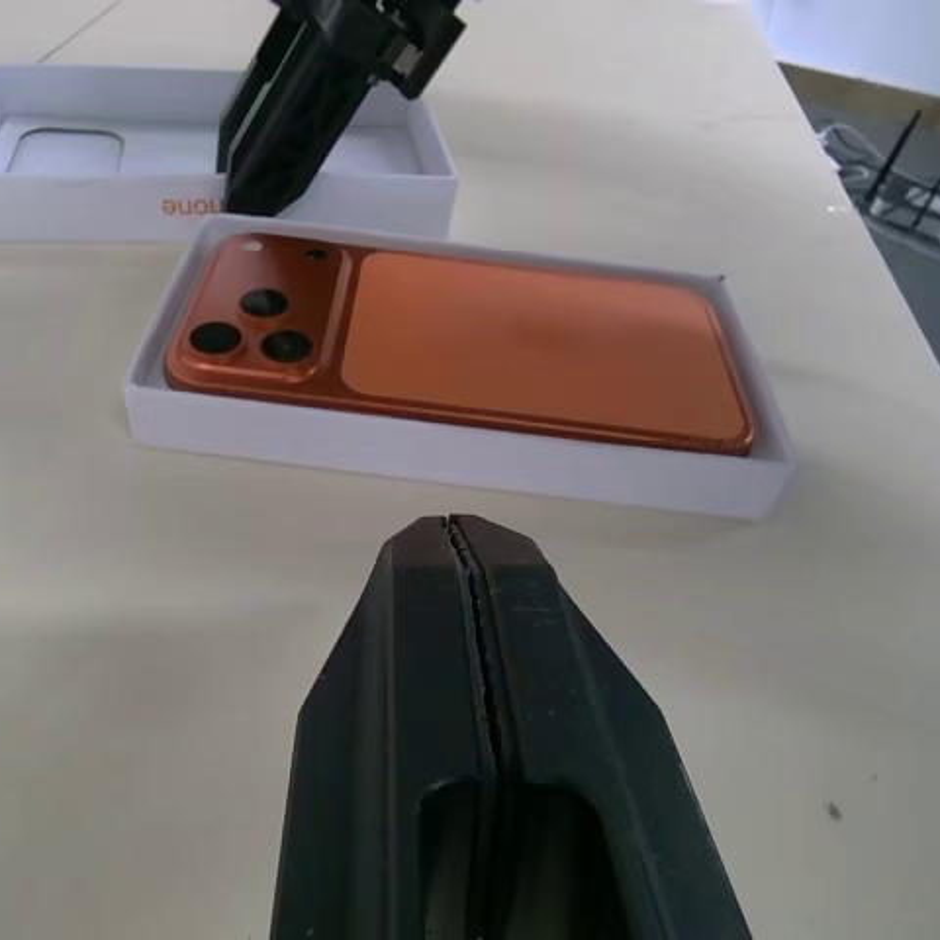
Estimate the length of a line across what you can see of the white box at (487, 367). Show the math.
True size ≈ 16.0 cm
Endpoints: (151, 324), (776, 405)
Size in pixels = √((776 − 151)² + (405 − 324)²) = 630 px
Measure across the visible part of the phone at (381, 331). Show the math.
True size ≈ 14.4 cm
Endpoints: (188, 309), (735, 373)
Size in pixels = √((735 − 188)² + (373 − 309)²) = 551 px
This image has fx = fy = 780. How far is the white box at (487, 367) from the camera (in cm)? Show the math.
Depth = focal length × true size / size in pixels = 780 × 16.0 / 630 = 19.8 cm
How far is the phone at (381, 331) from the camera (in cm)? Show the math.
Depth = focal length × true size / size in pixels = 780 × 14.4 / 551 = 20.4 cm
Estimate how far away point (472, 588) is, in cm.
7.4
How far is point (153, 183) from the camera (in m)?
0.235
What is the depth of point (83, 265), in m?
0.238
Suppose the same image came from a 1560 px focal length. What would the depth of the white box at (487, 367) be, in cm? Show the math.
Depth = focal length × true size / size in pixels = 1560 × 16.0 / 630 = 39.6 cm
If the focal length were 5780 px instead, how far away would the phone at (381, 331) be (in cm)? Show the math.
Depth = focal length × true size / size in pixels = 5780 × 14.4 / 551 = 151.1 cm
